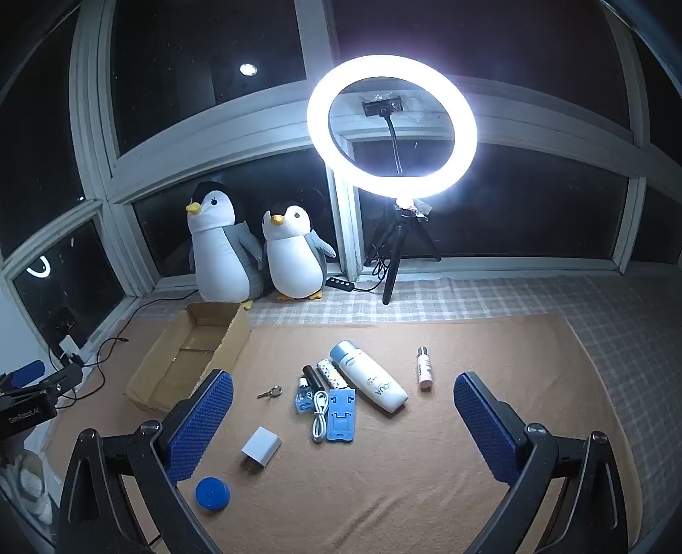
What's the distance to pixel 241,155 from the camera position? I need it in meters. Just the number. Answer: 0.484
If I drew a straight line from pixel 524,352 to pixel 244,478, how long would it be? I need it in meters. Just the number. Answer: 0.491
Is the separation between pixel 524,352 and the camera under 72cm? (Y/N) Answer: Y
